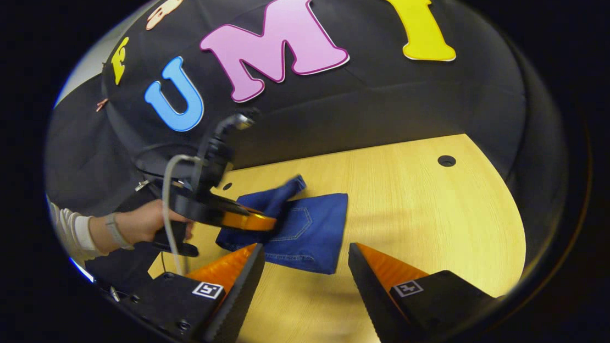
- Please tell me whether the surface at (290,242) or the surface at (370,124) is farther from the camera.
- The surface at (370,124)
- Tell me how far into the scene the surface at (251,253) sits, measured from the camera.
- 126mm
- In this image, which is closer: the surface at (298,149) or the surface at (305,237)?
- The surface at (305,237)
- Tell me if the surface at (293,227) is nearer to the camera than 200mm. True or false?
- False
